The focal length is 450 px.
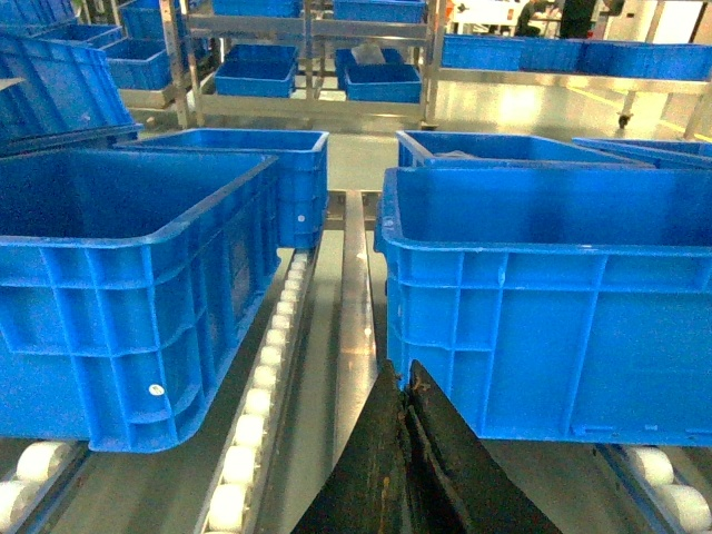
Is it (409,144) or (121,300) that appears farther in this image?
(409,144)

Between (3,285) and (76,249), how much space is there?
4.9cm

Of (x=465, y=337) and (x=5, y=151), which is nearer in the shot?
(x=465, y=337)

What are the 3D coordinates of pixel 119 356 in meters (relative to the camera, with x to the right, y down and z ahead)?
(-0.159, 0.052, 0.287)

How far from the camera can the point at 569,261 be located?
0.919 ft

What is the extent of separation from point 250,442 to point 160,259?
162 mm

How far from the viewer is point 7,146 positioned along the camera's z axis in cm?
66.4

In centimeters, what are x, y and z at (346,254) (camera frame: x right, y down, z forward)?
(-3.2, -3.5, 70.9)

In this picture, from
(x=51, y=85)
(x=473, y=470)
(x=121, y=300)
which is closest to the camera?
(x=473, y=470)

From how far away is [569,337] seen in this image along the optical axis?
30.3 cm

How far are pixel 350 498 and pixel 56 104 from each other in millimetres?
961

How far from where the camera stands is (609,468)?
36.4 cm

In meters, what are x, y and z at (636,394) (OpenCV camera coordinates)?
(0.196, 0.086, 0.323)

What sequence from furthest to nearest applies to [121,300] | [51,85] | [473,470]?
1. [51,85]
2. [121,300]
3. [473,470]

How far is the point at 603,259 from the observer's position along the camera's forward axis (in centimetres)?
27.7

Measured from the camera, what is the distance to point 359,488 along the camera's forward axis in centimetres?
6.4

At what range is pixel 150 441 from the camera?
316 millimetres

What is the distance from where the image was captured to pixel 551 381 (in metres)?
0.318

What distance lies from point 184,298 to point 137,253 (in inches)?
2.34

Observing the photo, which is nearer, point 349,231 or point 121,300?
point 121,300

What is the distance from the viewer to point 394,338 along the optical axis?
34.0 centimetres

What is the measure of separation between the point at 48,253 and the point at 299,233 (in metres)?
0.482

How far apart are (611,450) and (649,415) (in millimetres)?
49
